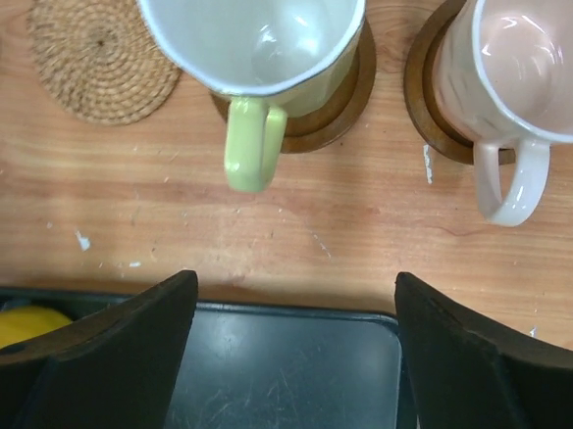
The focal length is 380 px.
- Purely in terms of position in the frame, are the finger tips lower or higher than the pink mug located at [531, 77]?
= lower
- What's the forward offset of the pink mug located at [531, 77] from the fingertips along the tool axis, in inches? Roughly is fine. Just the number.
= 5
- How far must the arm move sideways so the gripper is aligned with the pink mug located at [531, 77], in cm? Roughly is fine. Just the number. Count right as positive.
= 14
